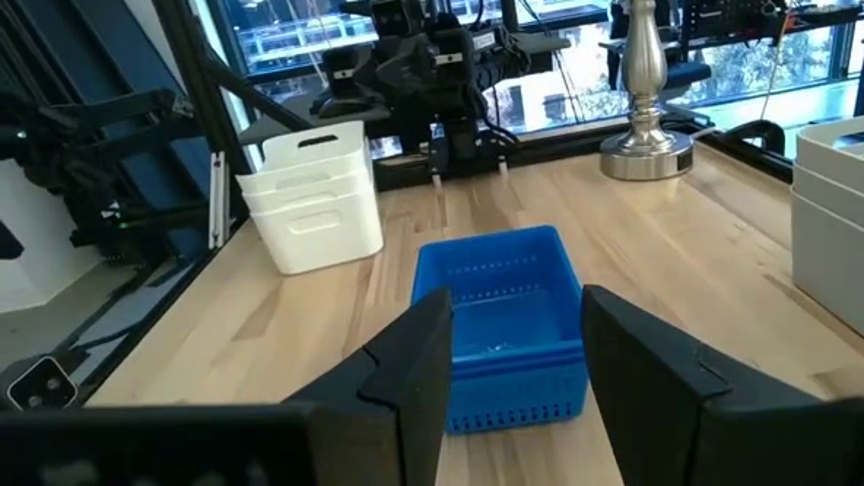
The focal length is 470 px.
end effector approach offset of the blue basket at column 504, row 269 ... 27.1cm
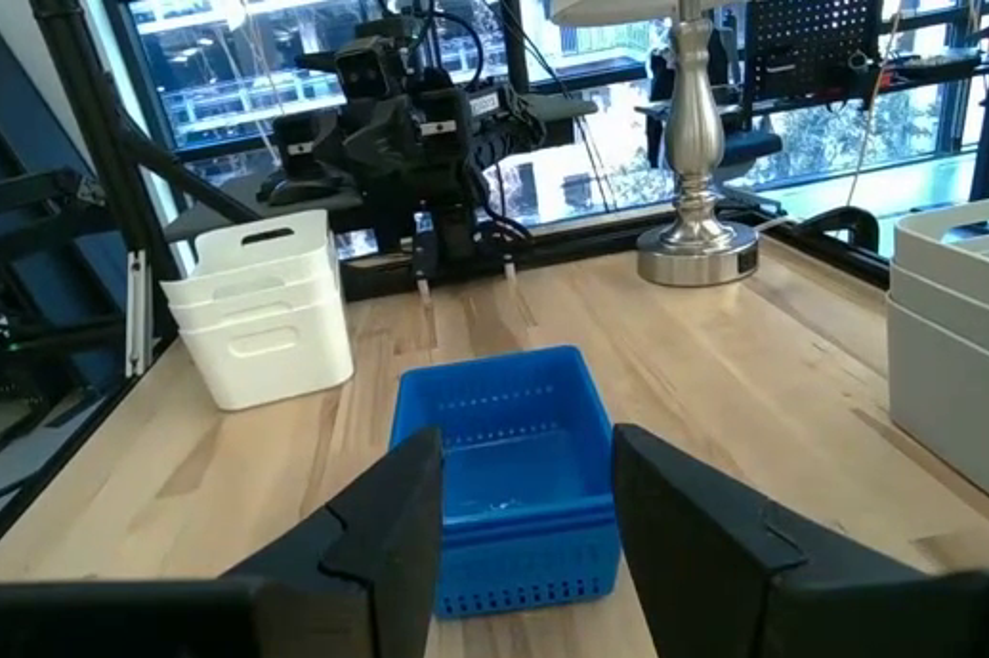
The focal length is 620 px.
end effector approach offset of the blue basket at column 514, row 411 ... 27.1cm
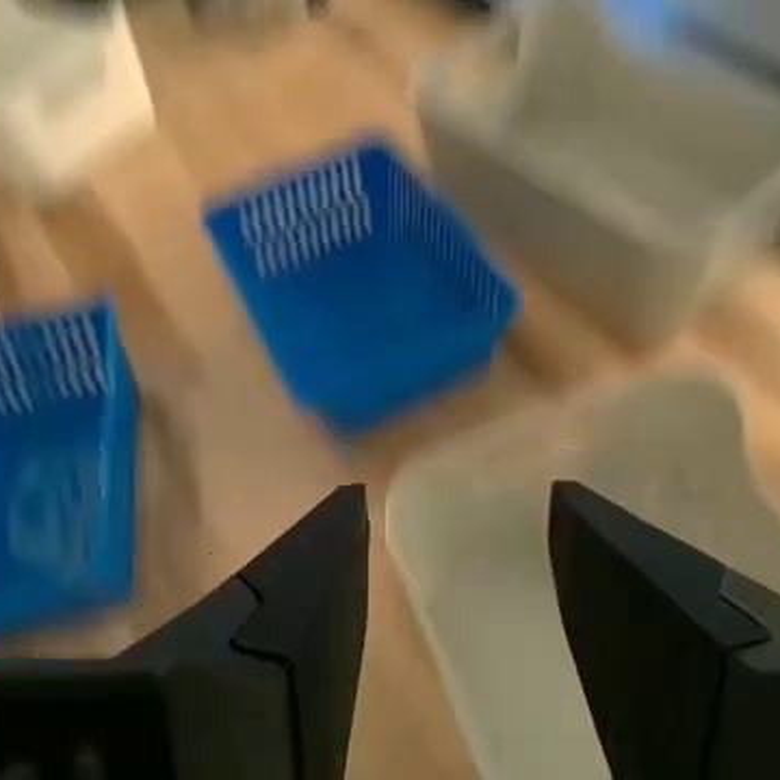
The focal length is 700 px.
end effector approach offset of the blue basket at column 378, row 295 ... 29.9cm
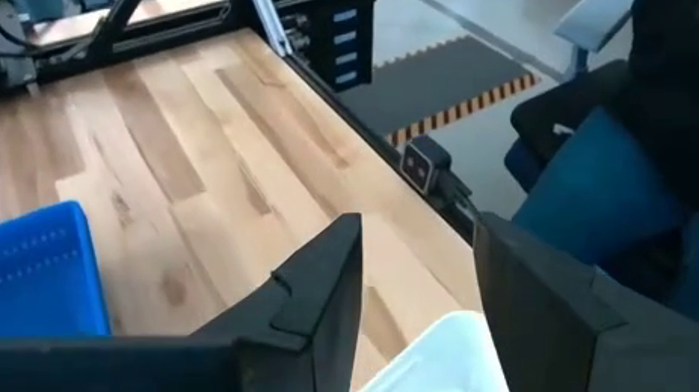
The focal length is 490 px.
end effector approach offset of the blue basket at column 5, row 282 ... 24.7cm
